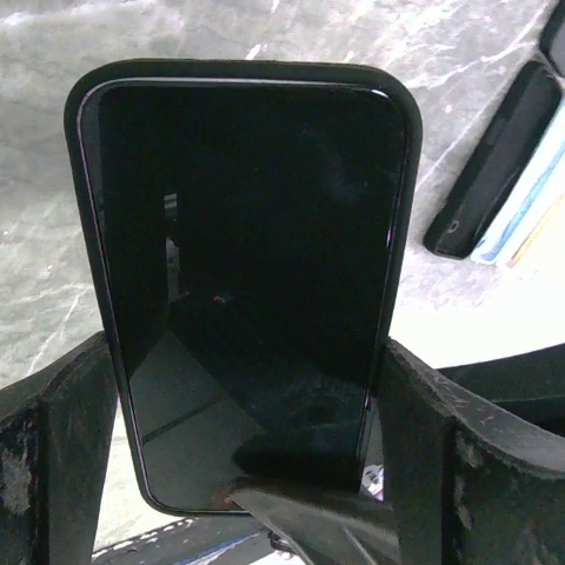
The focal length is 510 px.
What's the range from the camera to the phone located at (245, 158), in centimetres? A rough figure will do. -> Estimated at 11 centimetres.
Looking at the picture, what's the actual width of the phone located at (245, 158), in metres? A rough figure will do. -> 0.07 metres or so.
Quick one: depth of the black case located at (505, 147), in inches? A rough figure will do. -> About 15 inches.
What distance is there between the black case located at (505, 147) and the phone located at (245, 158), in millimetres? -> The distance is about 335 millimetres.
